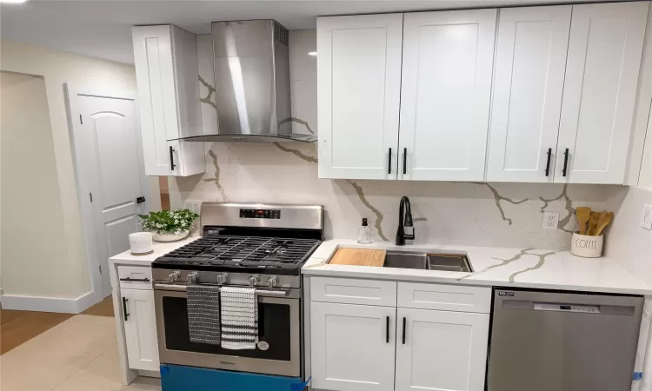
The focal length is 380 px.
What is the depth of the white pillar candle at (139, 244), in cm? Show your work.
Edges: (129, 243), (152, 243)
Actual span ≈ 14.5 cm
Span in pixels = 152 − 129 = 23 px
Depth = focal length × actual span ÷ span in pixels = 380 × 14.5 ÷ 23 = 239.6 cm
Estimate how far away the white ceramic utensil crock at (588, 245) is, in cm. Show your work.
Edges: (570, 245), (603, 245)
Actual span ≈ 19.1 cm
Span in pixels = 603 − 570 = 33 px
Depth = focal length × actual span ÷ span in pixels = 380 × 19.1 ÷ 33 = 219.9 cm
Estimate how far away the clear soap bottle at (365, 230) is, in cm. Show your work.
Edges: (366, 217), (361, 243)
Actual span ≈ 18.1 cm
Span in pixels = √((366 − 361)² + (243 − 217)²) = 26 px
Depth = focal length × actual span ÷ span in pixels = 380 × 18.1 ÷ 26 = 264.5 cm
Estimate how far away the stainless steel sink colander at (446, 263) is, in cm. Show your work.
Edges: (426, 261), (469, 263)
Actual span ≈ 27.8 cm
Span in pixels = √((469 − 426)² + (263 − 261)²) = 43 px
Depth = focal length × actual span ÷ span in pixels = 380 × 27.8 ÷ 43 = 245.7 cm
